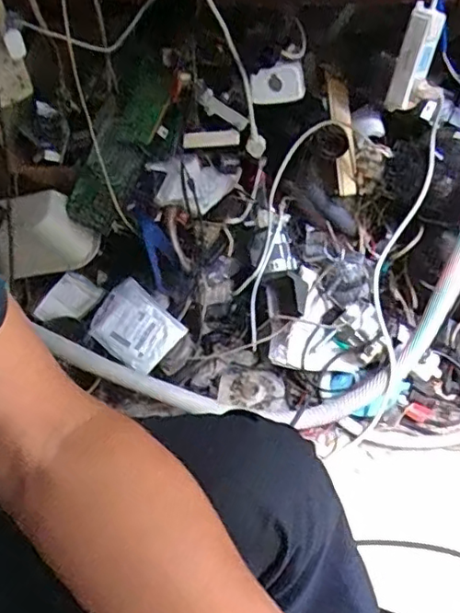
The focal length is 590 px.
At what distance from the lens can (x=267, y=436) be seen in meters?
0.426

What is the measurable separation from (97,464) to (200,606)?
0.320 feet

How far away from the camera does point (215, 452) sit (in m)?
0.434

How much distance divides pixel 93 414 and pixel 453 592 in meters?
0.687

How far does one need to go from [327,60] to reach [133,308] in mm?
597

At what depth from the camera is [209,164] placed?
1074 mm

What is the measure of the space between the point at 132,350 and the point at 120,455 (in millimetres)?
723

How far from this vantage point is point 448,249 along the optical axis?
3.385 ft

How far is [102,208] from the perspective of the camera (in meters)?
1.008

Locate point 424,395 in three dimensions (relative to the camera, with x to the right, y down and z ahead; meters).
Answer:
(0.338, 0.154, 1.015)

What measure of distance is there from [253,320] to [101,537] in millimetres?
780

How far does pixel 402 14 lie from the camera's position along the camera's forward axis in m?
0.899

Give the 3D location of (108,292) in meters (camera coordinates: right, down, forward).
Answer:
(-0.225, -0.026, 1.100)

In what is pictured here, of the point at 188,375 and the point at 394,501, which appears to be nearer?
the point at 394,501

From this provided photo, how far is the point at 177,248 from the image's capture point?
1051 millimetres

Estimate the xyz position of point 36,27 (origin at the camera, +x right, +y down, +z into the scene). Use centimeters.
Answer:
(-29.8, -43.0, 91.7)

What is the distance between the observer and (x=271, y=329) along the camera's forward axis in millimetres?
1079

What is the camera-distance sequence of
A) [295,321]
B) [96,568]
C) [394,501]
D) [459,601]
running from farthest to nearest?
1. [295,321]
2. [394,501]
3. [459,601]
4. [96,568]

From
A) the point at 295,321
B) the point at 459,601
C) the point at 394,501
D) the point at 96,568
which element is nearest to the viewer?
the point at 96,568

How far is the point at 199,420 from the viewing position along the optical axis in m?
0.442

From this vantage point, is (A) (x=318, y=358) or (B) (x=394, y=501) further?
(A) (x=318, y=358)

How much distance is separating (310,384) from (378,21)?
610mm

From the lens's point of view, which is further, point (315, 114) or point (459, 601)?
point (315, 114)
